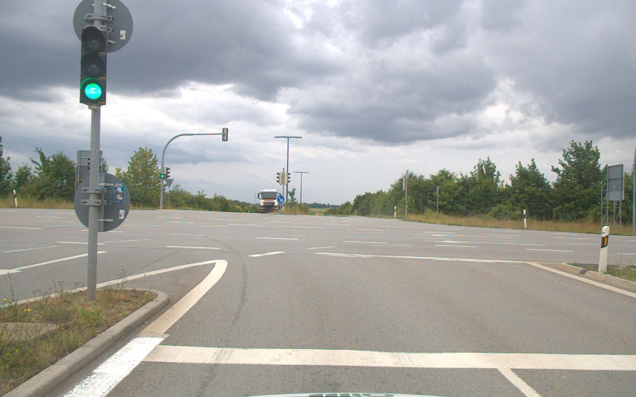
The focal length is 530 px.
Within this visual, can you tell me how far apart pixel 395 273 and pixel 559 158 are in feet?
125

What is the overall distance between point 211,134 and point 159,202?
8.48 meters

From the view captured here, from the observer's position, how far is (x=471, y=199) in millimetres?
46106

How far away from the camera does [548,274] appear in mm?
11359

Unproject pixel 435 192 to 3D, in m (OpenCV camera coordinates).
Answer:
(10.06, -0.25, 47.78)

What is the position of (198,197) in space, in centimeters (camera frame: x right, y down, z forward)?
(-1498, 25, 6415)

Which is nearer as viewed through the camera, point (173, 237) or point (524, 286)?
point (524, 286)

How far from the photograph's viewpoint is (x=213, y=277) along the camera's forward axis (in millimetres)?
9681

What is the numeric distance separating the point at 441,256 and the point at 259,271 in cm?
568

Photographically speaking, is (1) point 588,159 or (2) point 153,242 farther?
(1) point 588,159

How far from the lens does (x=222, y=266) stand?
11.0 meters

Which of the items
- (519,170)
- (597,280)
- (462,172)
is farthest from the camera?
(462,172)

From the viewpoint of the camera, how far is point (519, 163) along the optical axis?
45.5 meters

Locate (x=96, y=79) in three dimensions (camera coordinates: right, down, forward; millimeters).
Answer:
(-2822, -1378, 6651)

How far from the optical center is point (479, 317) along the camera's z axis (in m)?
7.00

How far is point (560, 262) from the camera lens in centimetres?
1366

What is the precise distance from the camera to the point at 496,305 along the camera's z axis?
787 cm

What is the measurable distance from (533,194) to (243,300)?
4026 cm

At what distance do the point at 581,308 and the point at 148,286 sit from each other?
6570 millimetres

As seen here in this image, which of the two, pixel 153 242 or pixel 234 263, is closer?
pixel 234 263

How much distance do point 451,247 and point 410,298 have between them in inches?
361

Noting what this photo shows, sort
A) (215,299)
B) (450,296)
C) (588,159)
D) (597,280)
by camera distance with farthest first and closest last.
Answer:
(588,159) > (597,280) > (450,296) > (215,299)

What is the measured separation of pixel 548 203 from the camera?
42.6 meters
